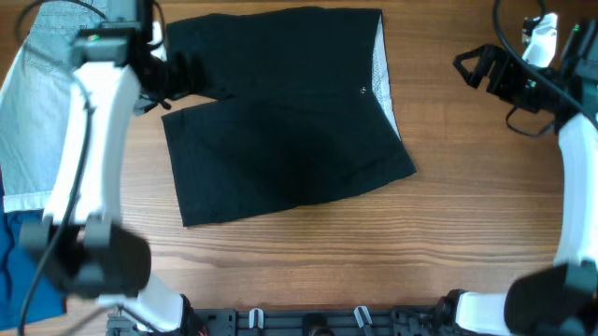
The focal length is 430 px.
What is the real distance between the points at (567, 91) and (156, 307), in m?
0.597
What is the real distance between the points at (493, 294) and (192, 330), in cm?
47.3
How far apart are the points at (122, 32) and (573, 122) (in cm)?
53.6
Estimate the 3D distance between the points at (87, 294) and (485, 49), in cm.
62.6
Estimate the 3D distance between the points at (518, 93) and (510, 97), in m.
0.021
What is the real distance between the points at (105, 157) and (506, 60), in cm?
55.3
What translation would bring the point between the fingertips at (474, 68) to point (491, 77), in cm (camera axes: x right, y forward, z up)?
4.1, 2.2, -1.1
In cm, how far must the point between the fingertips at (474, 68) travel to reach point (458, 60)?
5.4
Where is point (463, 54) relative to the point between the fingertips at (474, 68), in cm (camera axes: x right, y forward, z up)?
-3.5, -4.5, 1.2
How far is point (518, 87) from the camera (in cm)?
62.2
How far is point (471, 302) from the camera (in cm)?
64.9
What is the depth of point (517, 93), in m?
0.628
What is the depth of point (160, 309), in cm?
61.1
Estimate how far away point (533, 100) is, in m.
0.605
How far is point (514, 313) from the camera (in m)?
0.472
